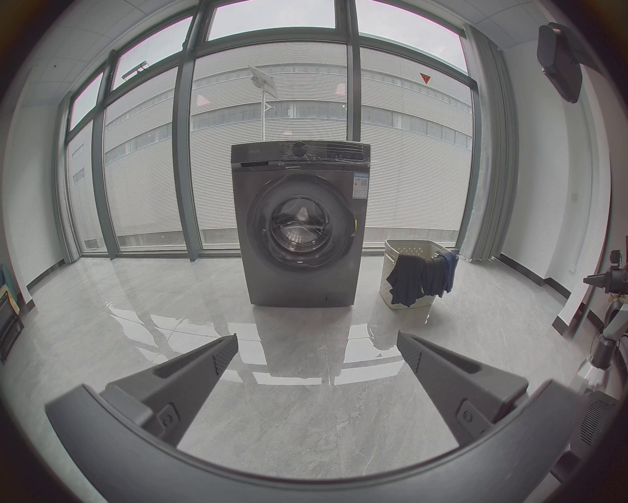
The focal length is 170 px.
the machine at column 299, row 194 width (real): 23 inches
